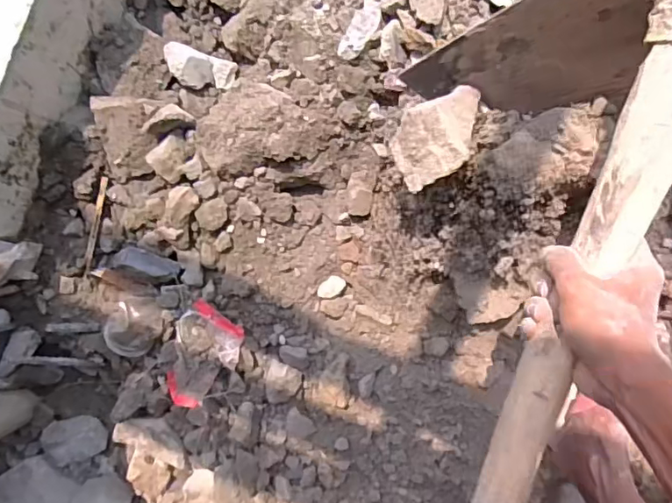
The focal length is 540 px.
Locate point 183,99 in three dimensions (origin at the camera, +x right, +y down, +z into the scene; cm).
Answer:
(-22.8, -22.8, 80.4)

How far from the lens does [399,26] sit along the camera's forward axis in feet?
2.029

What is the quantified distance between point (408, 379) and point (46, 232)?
562 millimetres

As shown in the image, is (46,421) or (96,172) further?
(46,421)

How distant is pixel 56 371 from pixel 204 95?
501 millimetres

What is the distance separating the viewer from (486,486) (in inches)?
15.60

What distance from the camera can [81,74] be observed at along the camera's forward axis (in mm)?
766

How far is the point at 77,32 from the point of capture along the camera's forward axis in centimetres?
72.0

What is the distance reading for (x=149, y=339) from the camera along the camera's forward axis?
780mm

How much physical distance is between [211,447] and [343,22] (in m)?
0.608

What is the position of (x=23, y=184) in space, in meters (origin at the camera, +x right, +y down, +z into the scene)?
(-0.429, -0.092, 0.735)

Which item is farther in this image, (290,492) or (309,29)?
(290,492)

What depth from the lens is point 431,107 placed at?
1.654 ft

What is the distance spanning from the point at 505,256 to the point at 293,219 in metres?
0.298

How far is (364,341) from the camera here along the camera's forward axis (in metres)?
0.768

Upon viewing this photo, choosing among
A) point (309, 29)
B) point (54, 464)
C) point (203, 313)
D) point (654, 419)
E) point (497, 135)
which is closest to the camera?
point (654, 419)

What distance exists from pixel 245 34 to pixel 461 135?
37.8 centimetres

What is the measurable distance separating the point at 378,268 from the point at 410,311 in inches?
2.81

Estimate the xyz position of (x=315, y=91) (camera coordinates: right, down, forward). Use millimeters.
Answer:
(-26, -203, 679)

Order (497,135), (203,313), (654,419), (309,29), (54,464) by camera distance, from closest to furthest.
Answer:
(654,419), (497,135), (309,29), (203,313), (54,464)

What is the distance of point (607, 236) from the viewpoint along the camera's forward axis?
1.283 feet

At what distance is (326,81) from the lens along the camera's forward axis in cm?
67.7

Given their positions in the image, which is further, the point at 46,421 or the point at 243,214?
the point at 46,421
